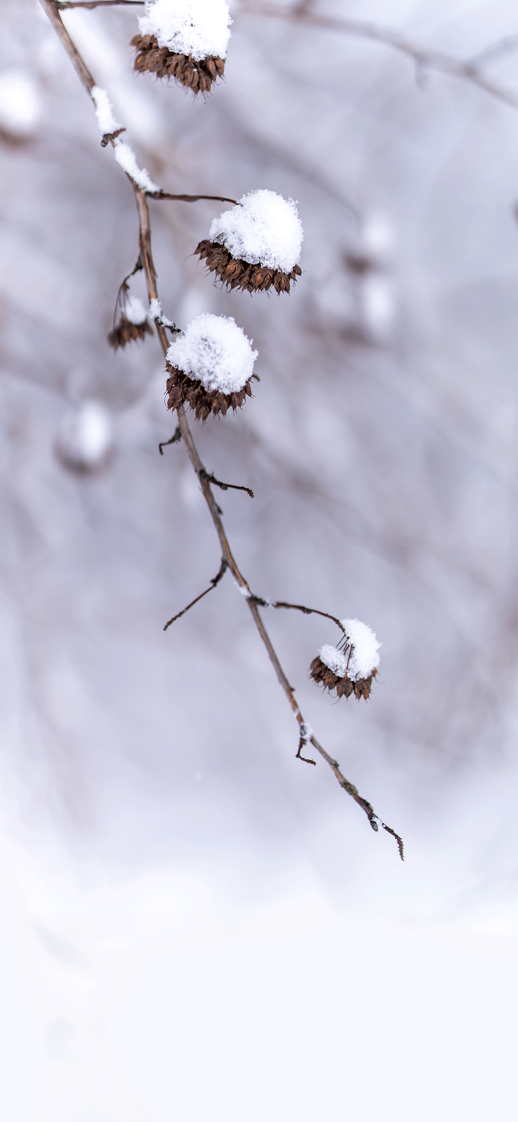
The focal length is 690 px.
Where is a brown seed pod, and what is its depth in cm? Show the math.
Position in the image: (243, 269)
Endpoints: (194, 251), (288, 286)
Apparent size = √((288 - 194)² + (286 - 251)²) = 100 px
True size ≈ 2.8 cm
Distance = focal length · true size / apparent size = 690 · 2.8 / 100 = 19.3 cm
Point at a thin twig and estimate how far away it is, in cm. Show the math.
Position in the image: (189, 197)
Endpoints: (146, 193), (240, 204)
Apparent size = √((240 - 146)² + (204 - 193)²) = 95 px
True size ≈ 2.8 cm
Distance = focal length · true size / apparent size = 690 · 2.8 / 95 = 20.3 cm
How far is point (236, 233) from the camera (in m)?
0.190
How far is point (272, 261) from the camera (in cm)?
18.9
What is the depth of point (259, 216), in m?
0.191
